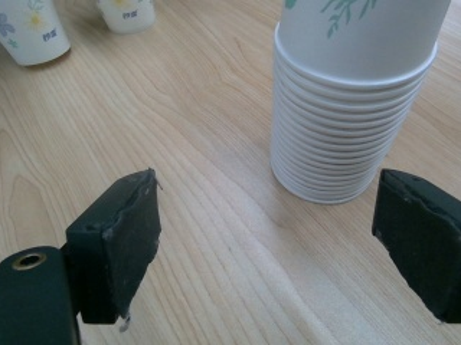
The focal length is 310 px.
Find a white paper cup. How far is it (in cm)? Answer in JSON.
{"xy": [128, 22], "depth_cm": 31.8}
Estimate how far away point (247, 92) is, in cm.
26.6
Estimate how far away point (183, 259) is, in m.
0.18
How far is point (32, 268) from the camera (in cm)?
6.2
